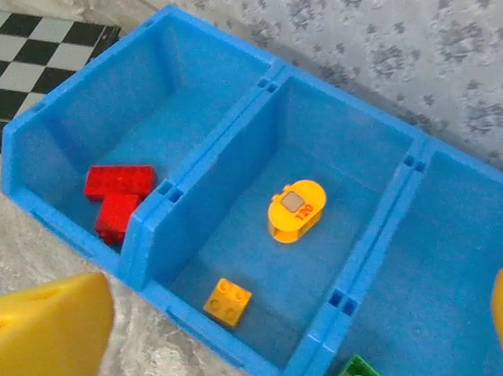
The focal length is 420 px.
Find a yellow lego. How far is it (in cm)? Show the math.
Pixel: (226, 304)
Endpoints: (212, 293), (243, 311)
Apparent span = sqrt((243 - 212)^2 + (311 - 293)^2) = 36 px
True span ≈ 3.2 cm
Distance from the camera = focal length * true span / apparent span = 420 * 3.2 / 36 = 37.3 cm
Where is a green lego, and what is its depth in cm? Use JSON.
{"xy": [363, 372], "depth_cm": 32.9}
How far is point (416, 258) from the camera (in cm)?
42.0
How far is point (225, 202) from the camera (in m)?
0.409
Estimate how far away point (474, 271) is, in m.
0.417
